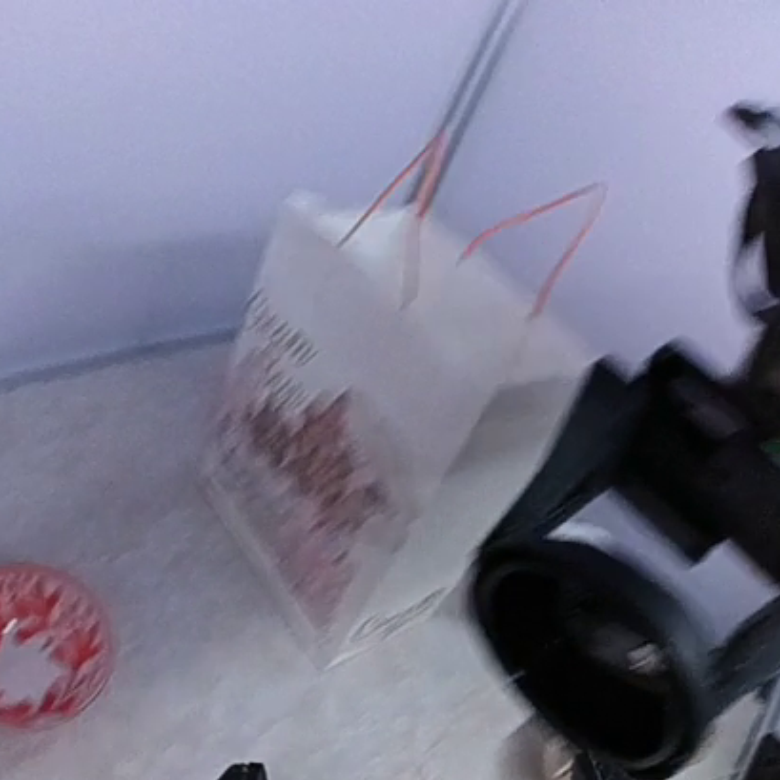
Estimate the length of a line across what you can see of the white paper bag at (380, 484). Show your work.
Actual size: about 32.7 cm
Edges: (336, 658), (445, 229)
Size in pixels = sqrt((445 - 336)^2 + (658 - 229)^2) = 443 px
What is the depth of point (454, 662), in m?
0.537
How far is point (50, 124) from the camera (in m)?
0.441
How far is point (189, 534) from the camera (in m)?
0.526
